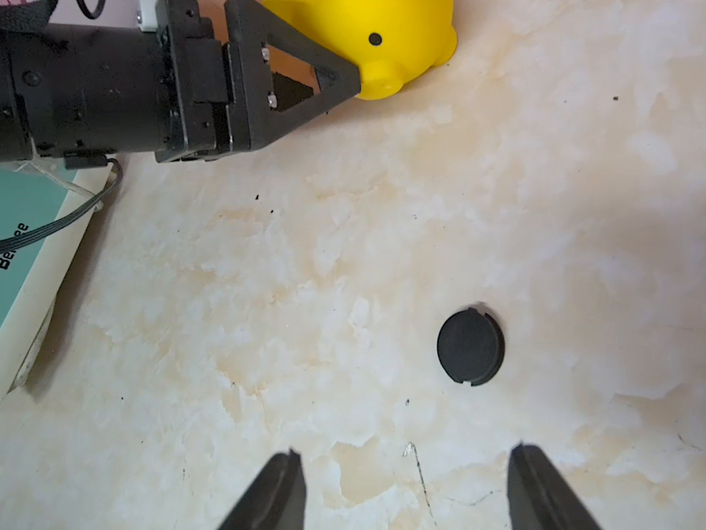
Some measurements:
Input: Are the camera and the table near <649, 167> separated by more than 10cm? (Y/N)
Output: Y
Input: Along the viewing direction, how far away is the spot at pixel <312, 295>?
Output: approx. 31.3cm
Input: Depth of the spot at pixel <443, 287> from the viewer?
Output: approx. 25.4cm
Input: Camera distance of the spot at pixel <157, 239>?
Output: approx. 45.8cm
Input: If I'm looking through this camera, how far away is the spot at pixel <601, 151>?
Output: approx. 21.9cm
Input: What distance is there between the table near <649, 167> and the spot at pixel <157, 239>?
Output: approx. 41.6cm
